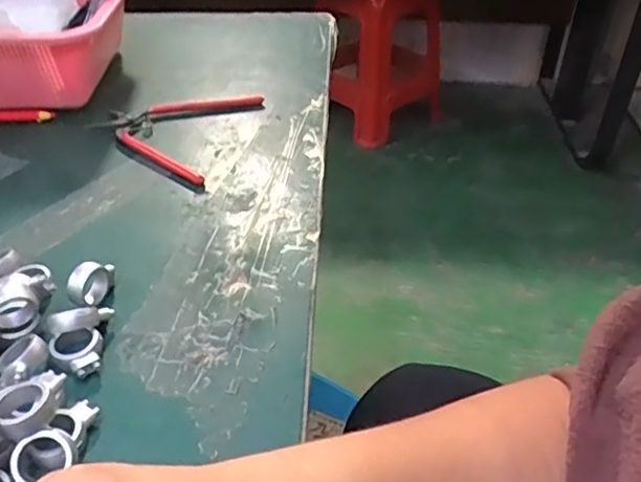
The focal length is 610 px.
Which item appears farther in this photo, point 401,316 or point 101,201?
point 401,316

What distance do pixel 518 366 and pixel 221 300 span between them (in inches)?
40.56

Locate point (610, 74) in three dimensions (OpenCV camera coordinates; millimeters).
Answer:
(1120, -642, 2366)

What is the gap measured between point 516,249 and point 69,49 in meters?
1.261

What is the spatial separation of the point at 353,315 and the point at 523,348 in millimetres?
354

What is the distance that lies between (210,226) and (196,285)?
0.188ft

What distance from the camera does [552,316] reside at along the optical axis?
4.249 feet

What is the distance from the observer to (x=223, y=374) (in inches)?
12.39

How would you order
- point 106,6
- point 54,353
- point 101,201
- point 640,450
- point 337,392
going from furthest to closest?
point 337,392
point 106,6
point 101,201
point 54,353
point 640,450

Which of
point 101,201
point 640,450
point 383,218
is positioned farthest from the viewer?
point 383,218

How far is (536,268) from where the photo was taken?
1476mm

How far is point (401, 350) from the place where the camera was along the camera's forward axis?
4.141 ft

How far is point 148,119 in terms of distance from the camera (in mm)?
525

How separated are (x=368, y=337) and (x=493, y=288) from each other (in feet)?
1.147

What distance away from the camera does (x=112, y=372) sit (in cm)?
31.7

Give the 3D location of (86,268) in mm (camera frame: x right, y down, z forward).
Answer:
(-133, 16, 348)

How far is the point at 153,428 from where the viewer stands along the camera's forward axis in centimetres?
28.8

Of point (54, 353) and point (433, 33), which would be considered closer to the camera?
point (54, 353)

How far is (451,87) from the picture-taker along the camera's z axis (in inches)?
86.78

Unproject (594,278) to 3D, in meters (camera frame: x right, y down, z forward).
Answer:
(0.667, 0.091, 1.490)

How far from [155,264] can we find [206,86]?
27.7 cm

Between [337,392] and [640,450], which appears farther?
[337,392]

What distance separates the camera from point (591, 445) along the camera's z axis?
0.259 m
